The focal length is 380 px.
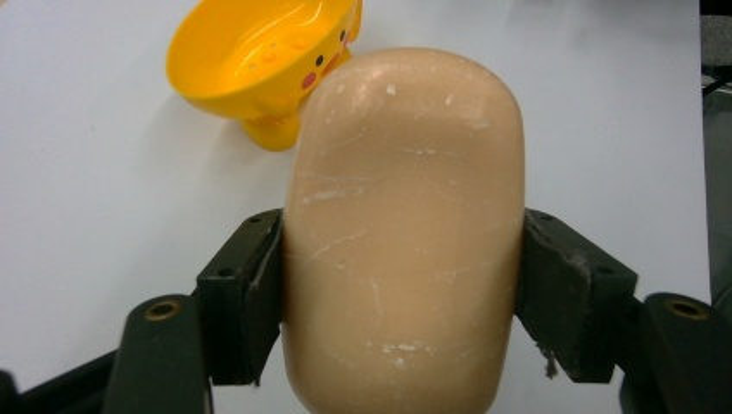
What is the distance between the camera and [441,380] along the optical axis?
0.257 feet

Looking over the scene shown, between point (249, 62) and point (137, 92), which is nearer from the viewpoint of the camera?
point (249, 62)

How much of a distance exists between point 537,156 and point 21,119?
1.049ft

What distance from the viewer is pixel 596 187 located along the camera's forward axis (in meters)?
0.206

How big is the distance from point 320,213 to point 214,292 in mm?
27

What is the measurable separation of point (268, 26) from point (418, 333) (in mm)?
200

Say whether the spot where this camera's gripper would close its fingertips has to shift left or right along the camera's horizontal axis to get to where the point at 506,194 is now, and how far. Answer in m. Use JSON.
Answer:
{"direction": "right", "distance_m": 0.022}

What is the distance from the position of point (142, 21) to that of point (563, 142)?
312 mm

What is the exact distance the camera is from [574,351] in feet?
0.234

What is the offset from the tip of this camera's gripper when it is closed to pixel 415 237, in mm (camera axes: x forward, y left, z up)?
(-33, -1, 1)

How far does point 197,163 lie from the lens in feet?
0.712

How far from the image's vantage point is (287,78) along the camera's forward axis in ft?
0.566

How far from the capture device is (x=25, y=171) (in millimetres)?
216

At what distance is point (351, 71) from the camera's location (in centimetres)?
8.3

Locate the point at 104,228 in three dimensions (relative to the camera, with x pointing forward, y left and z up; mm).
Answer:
(197, 139, -11)

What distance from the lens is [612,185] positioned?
207mm

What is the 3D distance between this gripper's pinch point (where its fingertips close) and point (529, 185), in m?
0.125

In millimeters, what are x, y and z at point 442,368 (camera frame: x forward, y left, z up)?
(79, -16, -34)

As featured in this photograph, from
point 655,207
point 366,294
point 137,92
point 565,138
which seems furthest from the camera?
point 137,92

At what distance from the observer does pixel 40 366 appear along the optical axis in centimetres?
16.4

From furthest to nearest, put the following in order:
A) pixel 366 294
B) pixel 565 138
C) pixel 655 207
pixel 565 138
pixel 655 207
pixel 366 294

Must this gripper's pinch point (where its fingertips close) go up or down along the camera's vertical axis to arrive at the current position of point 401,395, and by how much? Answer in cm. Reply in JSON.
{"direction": "down", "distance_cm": 3.2}

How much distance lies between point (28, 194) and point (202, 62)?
0.125m

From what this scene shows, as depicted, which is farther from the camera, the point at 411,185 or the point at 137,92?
the point at 137,92

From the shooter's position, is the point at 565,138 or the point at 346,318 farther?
the point at 565,138

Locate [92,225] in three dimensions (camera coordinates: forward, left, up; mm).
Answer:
(198, 146, -9)

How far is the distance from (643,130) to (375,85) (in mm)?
222
